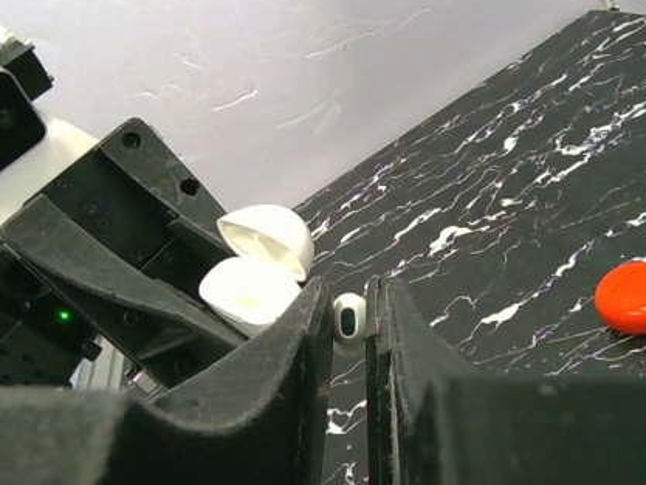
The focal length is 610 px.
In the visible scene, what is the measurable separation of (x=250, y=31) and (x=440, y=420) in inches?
28.47

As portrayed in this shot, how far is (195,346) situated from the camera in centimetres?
25.0

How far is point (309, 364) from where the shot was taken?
9.3 centimetres

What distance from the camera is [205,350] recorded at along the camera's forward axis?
24.7cm

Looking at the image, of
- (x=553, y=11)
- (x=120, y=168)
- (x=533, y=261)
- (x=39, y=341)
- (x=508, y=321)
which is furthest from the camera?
(x=553, y=11)

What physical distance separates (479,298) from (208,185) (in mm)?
431

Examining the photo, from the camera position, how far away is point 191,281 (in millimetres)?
282

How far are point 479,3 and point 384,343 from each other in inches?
29.23

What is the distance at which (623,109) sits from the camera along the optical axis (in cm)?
53.1

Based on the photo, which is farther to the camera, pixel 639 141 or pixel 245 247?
pixel 639 141

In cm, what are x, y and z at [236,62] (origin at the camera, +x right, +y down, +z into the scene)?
(-10.1, -21.1, 72.1)

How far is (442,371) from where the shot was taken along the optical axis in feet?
0.28

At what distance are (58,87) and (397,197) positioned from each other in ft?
1.30

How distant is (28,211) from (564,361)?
0.974ft

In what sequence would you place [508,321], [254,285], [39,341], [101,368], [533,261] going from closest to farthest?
[254,285] < [39,341] < [508,321] < [533,261] < [101,368]

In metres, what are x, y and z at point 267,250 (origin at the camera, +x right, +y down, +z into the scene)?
(-0.019, 0.002, 0.213)

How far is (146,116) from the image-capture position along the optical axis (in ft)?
2.39

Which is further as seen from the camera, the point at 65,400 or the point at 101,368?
the point at 101,368

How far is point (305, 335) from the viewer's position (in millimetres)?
102

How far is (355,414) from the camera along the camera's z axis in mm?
431

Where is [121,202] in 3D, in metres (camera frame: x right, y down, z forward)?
(-0.087, -0.018, 0.273)

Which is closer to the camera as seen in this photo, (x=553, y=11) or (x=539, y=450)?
(x=539, y=450)

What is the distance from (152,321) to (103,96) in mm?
518
